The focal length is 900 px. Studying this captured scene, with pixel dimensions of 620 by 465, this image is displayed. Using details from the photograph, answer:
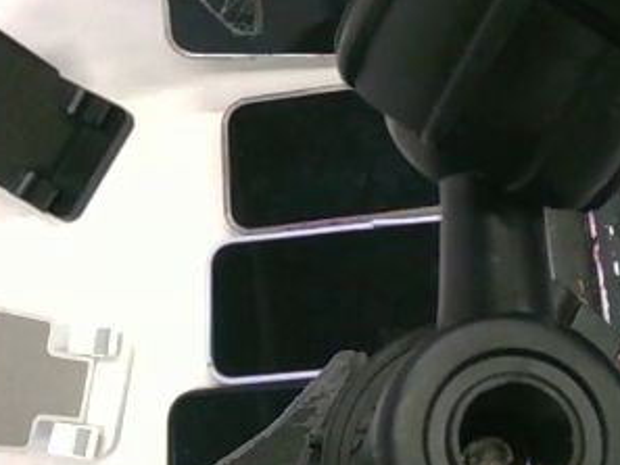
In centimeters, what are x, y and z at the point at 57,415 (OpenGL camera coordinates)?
(-12.0, -9.0, -46.6)

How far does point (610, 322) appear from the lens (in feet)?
1.376

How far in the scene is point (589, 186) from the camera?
10.9 centimetres

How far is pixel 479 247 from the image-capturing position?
10.4cm

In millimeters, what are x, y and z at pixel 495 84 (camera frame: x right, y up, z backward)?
(22, 17, -104)

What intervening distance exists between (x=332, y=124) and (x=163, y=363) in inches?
5.97

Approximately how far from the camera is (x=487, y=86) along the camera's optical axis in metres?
0.104

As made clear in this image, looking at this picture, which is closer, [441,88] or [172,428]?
[441,88]

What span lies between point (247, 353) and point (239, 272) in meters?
0.042

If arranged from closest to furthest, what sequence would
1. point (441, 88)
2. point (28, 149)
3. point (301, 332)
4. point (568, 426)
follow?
point (568, 426) < point (441, 88) < point (301, 332) < point (28, 149)

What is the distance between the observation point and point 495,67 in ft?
0.338

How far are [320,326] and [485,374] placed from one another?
1.219 ft

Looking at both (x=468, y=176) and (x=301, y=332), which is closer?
(x=468, y=176)

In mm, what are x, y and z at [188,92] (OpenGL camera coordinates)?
(-64, 76, -518)

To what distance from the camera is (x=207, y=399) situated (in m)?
0.463

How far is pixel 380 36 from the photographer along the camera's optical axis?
113 millimetres

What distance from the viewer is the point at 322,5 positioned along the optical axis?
472mm

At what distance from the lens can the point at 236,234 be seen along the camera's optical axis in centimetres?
48.9

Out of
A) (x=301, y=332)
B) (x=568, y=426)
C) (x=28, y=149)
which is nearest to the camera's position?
(x=568, y=426)

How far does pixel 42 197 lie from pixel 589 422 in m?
0.464

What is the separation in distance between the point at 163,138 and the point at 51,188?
64 mm

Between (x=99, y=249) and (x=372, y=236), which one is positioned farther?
(x=99, y=249)
